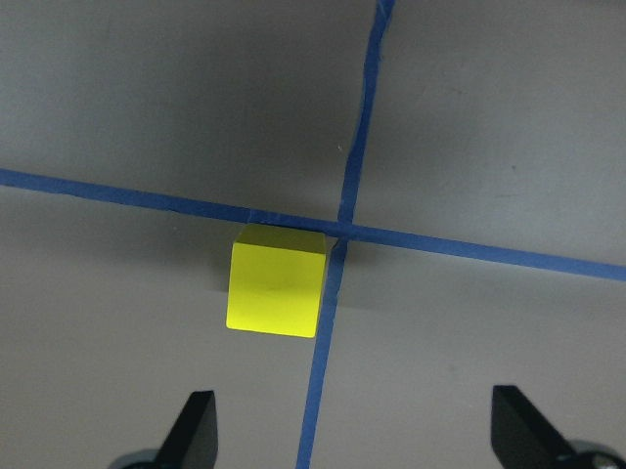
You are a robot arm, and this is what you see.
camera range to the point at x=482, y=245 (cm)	28.9
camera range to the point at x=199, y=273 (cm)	29.3
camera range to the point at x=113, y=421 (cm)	31.7
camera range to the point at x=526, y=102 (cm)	27.0
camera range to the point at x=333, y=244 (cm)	28.8
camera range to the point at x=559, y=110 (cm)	27.1
